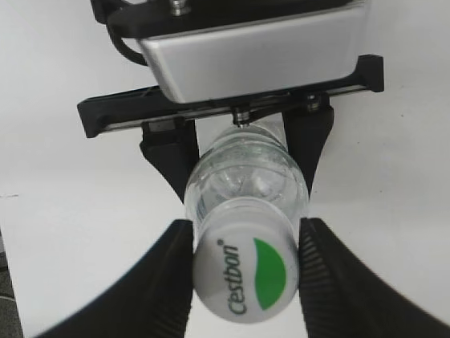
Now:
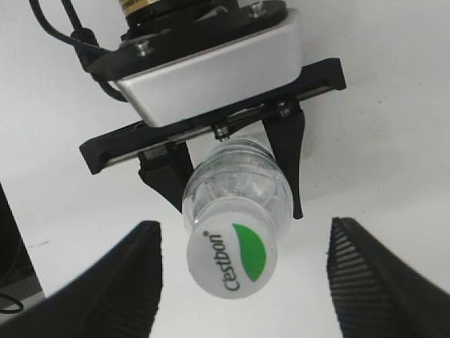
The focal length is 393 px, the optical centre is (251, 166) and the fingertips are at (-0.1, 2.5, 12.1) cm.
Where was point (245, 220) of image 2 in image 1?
[268, 236]
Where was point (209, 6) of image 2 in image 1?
out of view
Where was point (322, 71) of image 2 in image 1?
[360, 67]
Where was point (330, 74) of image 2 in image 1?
[368, 72]
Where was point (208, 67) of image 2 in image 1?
[252, 43]
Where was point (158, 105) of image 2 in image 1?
[185, 77]
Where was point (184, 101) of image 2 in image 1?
[216, 77]
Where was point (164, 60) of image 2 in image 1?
[202, 25]
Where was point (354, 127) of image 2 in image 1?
[376, 134]
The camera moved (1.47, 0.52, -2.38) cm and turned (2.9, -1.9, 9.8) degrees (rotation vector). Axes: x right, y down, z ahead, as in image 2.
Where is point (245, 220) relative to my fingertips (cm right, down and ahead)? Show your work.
Match in image 1: (268, 236)
Lens distortion: small
With the camera's turn undone = (268, 236) rotated by (-2.9, 1.9, -9.8) degrees = (295, 252)
Parallax in x = 295 - 245 = 50 px
Pixels from centre = 295 - 251 = 44 px
Depth = (focal length * move right - pixels from centre * move ahead) / parallax = (393 * 1.47 - 44 * (-2.38)) / 50 = (577.71 - (-104.72)) / 50 = 682.43 / 50 = 13.6 cm
Right of the camera = (x - centre x) * depth / focal length = (245 - 251) * 13.6 / 393 = -0.2 cm
Down from the camera = (y - centre y) * depth / focal length = (220 - 166) * 13.6 / 393 = 1.9 cm
Offset = (right, down, depth) - fingertips = (-0.2, 1.9, 13.6) - (-0.1, 2.5, 12.1) = (-0.1, -0.6, 1.5) cm
Would closing now pinch that exact spot? no
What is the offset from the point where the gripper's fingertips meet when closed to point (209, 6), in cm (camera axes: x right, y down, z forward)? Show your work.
Match in image 1: out of view, so can't triangulate
Depth by eye ~ 19.4 cm
Right of the camera = (x - centre x) * depth / focal length = (209 - 251) * 19.4 / 393 = -2.1 cm
Down from the camera = (y - centre y) * depth / focal length = (6 - 166) * 19.4 / 393 = -7.9 cm
Offset = (right, down, depth) - fingertips = (-2.1, -7.9, 19.4) - (-0.1, 2.5, 12.1) = (-2.0, -10.4, 7.3) cm
Would closing now pinch that exact spot? no
